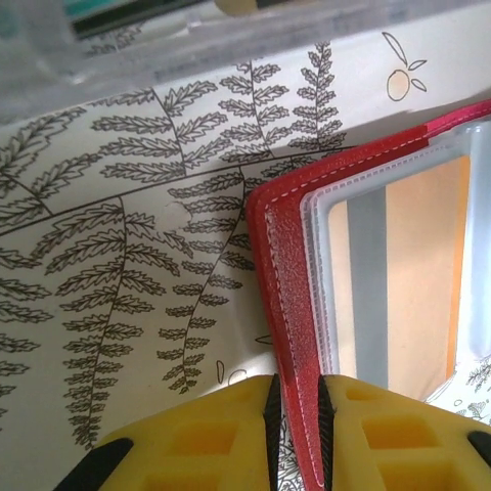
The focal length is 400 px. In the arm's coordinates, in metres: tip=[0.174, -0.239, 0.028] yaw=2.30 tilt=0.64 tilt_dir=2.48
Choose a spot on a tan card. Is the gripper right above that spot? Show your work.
Tan card: pixel (422, 266)
Spot straight below the gripper: (282, 375)
Gap right in the picture ≈ 0.048 m
Gap up in the picture ≈ 0.019 m
Picture right, in the arm's axes = (cos(yaw), sin(yaw)) = (cos(2.30), sin(2.30)) = (-0.666, 0.746)
Picture up, in the arm's axes = (-sin(yaw), cos(yaw)) = (-0.746, -0.666)
Move = gap right × picture right + gap up × picture up = 0.048 × (-0.666, 0.746) + 0.019 × (-0.746, -0.666) = (-0.046, 0.023) m
Goal = tip + move = (0.174, -0.239) + (-0.046, 0.023) = (0.128, -0.216) m
Distance to move = √((-0.046)² + 0.023²) = 0.051 m
Lined up (within 0.02 m)? 0.051 ≥ 0.02, so no
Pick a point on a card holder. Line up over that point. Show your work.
Card holder: pixel (281, 257)
Spot straight below the gripper: (282, 375)
Gap right in the picture ≈ 0.000 m
Gap up in the picture ≈ 0.033 m
Picture right, in the arm's axes = (cos(yaw), sin(yaw)) = (cos(2.30), sin(2.30)) = (-0.666, 0.746)
Picture up, in the arm's axes = (-sin(yaw), cos(yaw)) = (-0.746, -0.666)
Move = gap right × picture right + gap up × picture up = 0.000 × (-0.666, 0.746) + 0.033 × (-0.746, -0.666) = (-0.025, -0.022) m
Goal = tip + move = (0.174, -0.239) + (-0.025, -0.022) = (0.149, -0.261) m
Distance to move = √((-0.025)² + (-0.022)²) = 0.033 m
Lined up before the move (within 0.02 m)? 0.033 ≥ 0.02, so no
